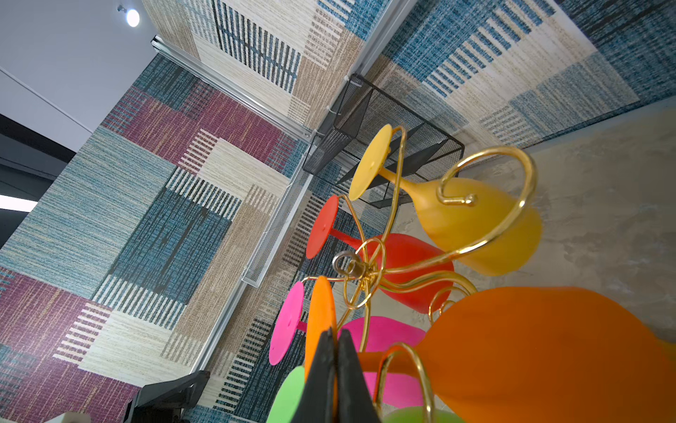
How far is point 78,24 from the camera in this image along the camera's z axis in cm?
157.6

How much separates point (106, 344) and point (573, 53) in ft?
3.708

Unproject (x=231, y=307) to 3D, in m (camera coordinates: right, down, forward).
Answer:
(-0.307, 0.275, 0.707)

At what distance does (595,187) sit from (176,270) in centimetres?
93.6

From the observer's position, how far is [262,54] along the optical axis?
23.86 inches

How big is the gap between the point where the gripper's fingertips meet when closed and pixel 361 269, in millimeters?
97

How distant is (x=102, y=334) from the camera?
24.31 inches

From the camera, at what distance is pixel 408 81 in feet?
1.696

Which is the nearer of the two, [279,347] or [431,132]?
[279,347]

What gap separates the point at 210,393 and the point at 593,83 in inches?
42.06

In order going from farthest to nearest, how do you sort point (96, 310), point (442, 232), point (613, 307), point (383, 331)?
point (96, 310) > point (383, 331) > point (442, 232) > point (613, 307)

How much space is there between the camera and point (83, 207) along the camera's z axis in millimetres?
637

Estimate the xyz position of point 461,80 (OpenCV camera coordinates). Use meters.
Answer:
(0.248, -0.235, 0.464)

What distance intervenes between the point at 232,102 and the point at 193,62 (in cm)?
15.1

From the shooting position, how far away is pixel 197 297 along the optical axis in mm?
700

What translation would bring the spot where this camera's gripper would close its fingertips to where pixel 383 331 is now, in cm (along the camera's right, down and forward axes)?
(5.7, 8.1, 17.7)

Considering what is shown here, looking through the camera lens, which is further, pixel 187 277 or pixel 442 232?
pixel 187 277

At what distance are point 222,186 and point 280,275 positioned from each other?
12.93 inches

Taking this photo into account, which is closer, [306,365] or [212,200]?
[306,365]

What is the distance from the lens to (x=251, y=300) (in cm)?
74.9

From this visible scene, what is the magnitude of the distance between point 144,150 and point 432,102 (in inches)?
31.56

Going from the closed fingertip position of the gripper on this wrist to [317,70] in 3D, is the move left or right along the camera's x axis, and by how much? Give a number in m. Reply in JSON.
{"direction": "left", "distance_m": 0.041}

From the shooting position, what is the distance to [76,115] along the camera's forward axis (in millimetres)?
1859

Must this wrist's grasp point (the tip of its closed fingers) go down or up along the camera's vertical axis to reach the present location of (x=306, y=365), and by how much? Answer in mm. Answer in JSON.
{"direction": "down", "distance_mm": 17}

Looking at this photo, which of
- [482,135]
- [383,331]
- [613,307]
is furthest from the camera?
[482,135]

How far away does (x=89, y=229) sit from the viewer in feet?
2.083

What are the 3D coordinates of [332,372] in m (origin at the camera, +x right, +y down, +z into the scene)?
(-0.001, 0.046, 0.072)
